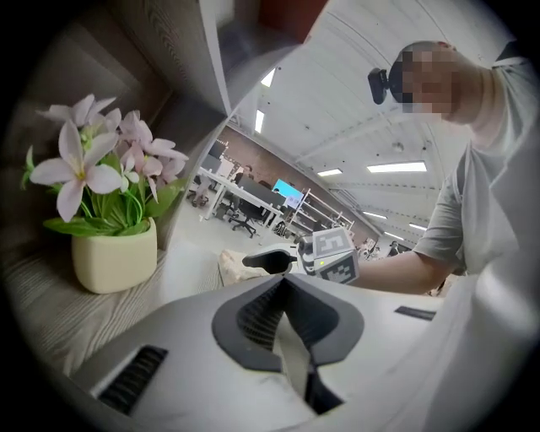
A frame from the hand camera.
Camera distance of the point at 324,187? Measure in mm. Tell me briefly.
The estimated depth of the point at 324,187 from the camera is 4965 mm.
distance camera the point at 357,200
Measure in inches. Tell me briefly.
Relative to the camera, the point at 357,200 sits at a depth of 190.7 in.
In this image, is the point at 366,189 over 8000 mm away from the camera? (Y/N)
N.
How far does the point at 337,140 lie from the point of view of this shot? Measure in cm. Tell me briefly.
The range from the camera to the point at 337,140 is 234.9 cm.
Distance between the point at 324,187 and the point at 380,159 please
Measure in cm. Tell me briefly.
distance from the point at 324,187 to the point at 380,159 is roughly 280.0 cm
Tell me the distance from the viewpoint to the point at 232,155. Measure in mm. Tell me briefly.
In camera coordinates, the point at 232,155 has a depth of 4304 mm.
